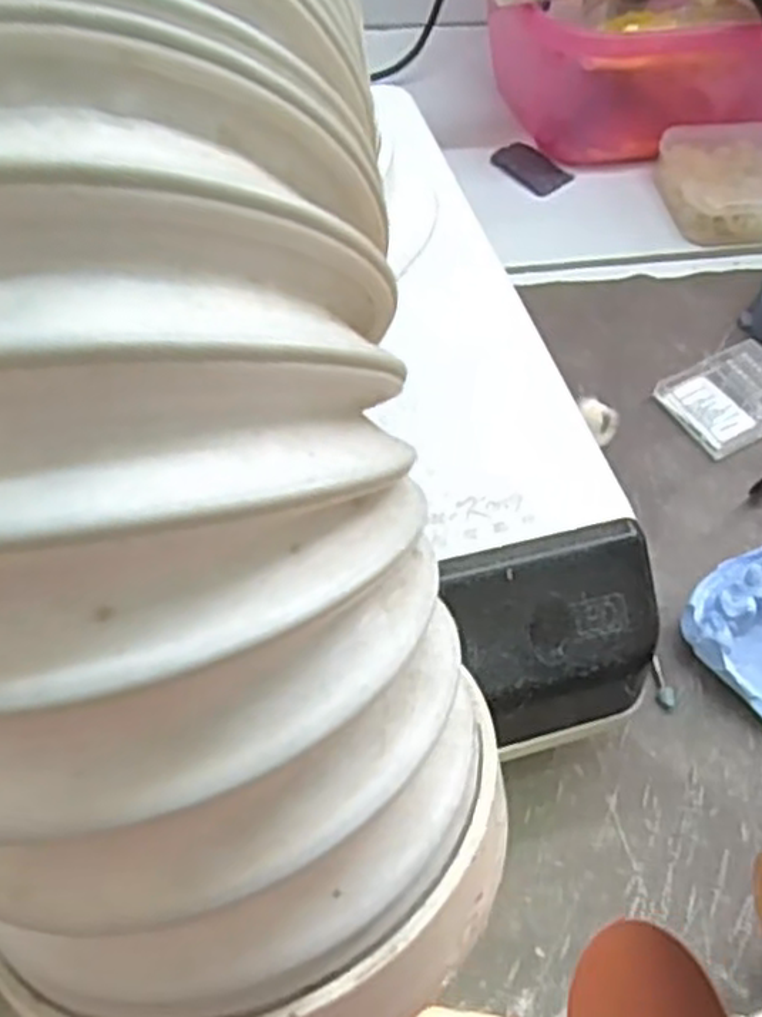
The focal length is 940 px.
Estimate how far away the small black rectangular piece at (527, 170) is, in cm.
40.1
